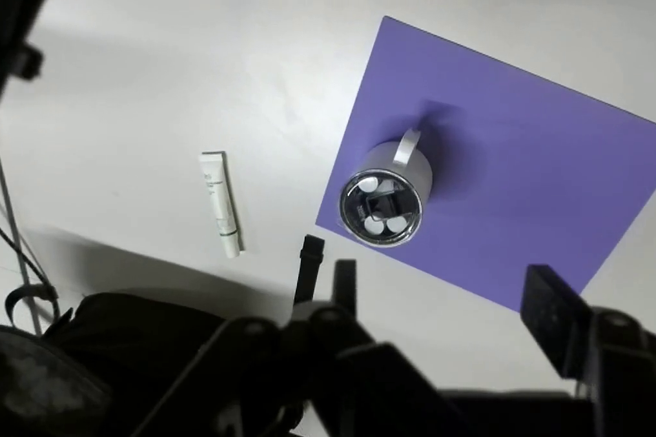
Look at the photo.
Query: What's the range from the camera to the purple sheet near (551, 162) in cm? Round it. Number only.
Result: 50
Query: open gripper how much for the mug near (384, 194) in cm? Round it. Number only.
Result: 7
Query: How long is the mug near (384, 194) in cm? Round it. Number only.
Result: 12
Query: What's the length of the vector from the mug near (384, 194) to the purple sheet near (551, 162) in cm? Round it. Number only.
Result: 19
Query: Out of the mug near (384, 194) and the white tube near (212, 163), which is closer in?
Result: mug
